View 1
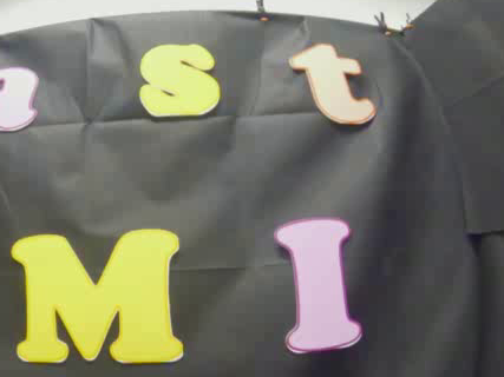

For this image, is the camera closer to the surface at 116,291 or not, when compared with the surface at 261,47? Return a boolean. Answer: true
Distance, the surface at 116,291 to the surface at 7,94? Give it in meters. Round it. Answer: 0.63
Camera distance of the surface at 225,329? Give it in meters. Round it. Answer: 0.69
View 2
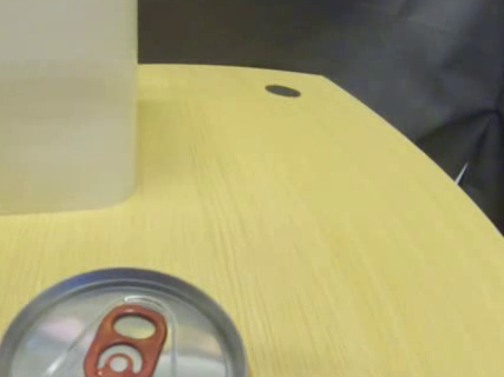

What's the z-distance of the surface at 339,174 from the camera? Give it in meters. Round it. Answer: 0.38
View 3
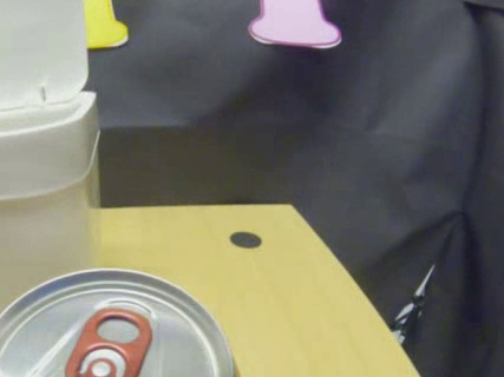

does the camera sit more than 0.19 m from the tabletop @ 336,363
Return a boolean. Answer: true
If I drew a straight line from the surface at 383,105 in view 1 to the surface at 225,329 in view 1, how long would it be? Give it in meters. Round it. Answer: 0.72
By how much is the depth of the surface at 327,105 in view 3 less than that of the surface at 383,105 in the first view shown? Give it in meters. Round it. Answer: 0.22
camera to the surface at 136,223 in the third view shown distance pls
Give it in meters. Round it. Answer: 0.65
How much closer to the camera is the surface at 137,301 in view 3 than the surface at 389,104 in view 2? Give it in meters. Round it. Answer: 0.70
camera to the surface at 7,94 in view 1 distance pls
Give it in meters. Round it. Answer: 0.82
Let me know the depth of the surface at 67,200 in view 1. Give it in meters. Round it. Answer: 0.73
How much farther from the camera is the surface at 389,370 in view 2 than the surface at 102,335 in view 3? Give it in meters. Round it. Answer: 0.11
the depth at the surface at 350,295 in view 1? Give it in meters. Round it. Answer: 0.76
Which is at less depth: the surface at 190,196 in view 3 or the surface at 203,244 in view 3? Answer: surface at 203,244 in view 3
